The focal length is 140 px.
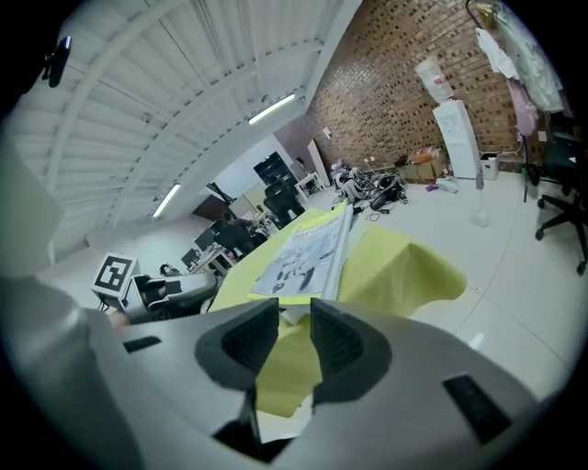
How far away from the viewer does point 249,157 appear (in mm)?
5490

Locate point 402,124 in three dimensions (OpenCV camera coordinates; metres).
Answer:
(1.724, -1.710, 1.506)

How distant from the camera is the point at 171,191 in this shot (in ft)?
8.399

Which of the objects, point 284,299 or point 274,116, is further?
point 274,116

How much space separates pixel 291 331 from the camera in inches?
7.96

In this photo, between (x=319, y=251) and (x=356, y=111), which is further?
(x=356, y=111)

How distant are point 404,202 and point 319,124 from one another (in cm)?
355.8

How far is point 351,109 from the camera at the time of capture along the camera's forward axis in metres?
2.182

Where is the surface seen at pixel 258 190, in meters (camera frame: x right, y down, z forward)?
(-1.509, -1.892, 5.924)

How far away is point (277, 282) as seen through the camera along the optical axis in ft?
0.873

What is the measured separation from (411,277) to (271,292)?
0.267 meters

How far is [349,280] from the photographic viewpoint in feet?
0.736

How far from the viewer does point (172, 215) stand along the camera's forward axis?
11.975ft

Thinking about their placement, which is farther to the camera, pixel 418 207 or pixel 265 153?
pixel 265 153

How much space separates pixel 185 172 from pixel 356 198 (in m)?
4.332

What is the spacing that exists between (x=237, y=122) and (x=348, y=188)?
10.469 ft

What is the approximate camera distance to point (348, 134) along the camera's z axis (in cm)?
278.9

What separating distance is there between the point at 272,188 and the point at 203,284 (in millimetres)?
1913

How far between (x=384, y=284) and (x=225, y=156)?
454.2 centimetres

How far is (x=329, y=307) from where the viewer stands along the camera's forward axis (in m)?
0.088

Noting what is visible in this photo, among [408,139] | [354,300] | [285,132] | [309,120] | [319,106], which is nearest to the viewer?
[354,300]

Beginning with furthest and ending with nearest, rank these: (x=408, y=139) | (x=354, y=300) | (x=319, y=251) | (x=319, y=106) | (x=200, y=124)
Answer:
(x=319, y=106) > (x=200, y=124) > (x=408, y=139) > (x=319, y=251) > (x=354, y=300)

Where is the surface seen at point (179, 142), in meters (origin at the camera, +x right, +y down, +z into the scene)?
(-2.280, -1.828, 2.052)
